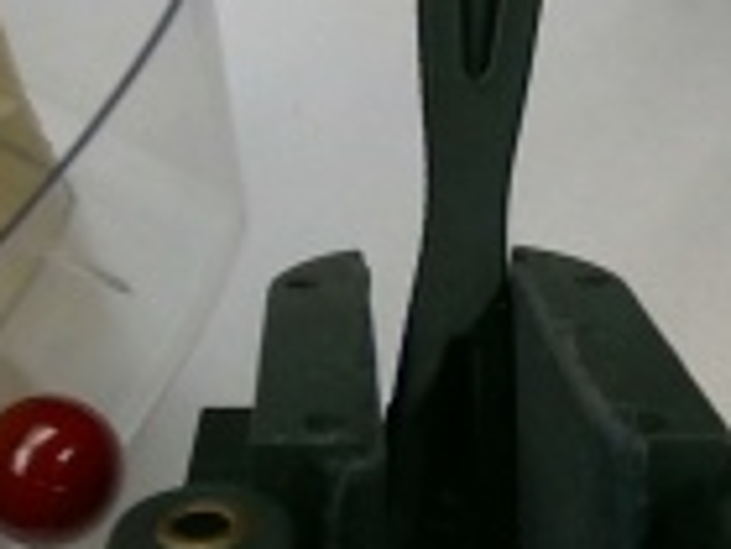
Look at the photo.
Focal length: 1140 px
Do you see a dark slotted handle anywhere? (Y/N) -> Y
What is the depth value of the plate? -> I can't answer that: there isn't a plate in the photo.
